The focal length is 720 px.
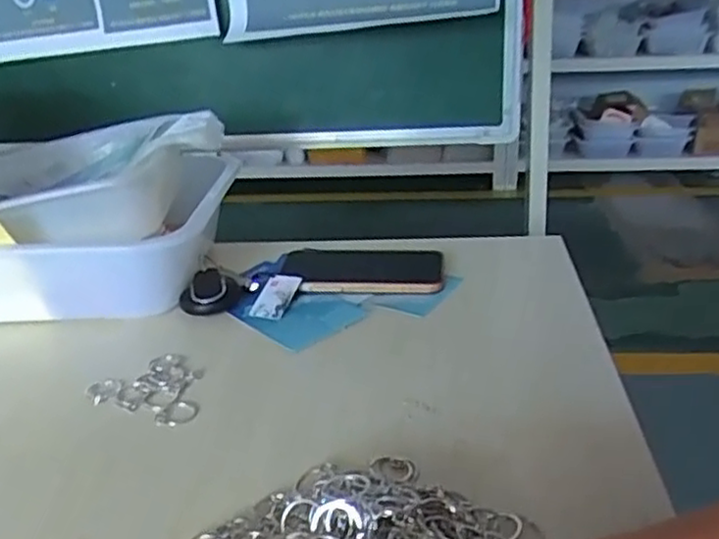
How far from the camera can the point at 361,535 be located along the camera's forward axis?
13.31 inches

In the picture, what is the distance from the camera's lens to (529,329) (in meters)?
0.565

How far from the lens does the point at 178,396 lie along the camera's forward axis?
49.3cm

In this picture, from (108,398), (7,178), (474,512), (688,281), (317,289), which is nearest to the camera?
(474,512)

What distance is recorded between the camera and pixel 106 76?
0.923 metres

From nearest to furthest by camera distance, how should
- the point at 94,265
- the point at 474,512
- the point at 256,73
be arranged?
the point at 474,512, the point at 94,265, the point at 256,73

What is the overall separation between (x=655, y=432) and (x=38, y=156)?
5.595 feet

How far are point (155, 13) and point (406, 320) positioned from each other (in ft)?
1.706

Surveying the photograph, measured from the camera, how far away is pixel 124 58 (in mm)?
891

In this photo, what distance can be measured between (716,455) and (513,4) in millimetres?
1734

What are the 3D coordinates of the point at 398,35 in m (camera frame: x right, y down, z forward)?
(0.043, -0.255, 0.779)

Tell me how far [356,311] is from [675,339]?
1708 mm

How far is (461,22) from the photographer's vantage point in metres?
0.745

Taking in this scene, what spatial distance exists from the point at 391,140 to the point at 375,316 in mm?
353

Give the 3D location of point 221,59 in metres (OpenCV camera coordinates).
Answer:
(-0.178, -0.270, 0.919)

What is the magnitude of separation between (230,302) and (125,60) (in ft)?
1.465

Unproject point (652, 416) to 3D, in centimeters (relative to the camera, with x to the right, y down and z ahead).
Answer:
(78.2, 39.4, 190.6)

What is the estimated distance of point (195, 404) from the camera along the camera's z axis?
1.597 feet

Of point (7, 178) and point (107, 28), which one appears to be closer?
point (7, 178)

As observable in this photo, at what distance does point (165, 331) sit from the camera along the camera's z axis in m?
0.568

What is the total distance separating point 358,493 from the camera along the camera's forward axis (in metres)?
0.347

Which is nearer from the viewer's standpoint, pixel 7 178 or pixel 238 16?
pixel 7 178

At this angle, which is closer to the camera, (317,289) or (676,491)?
(317,289)
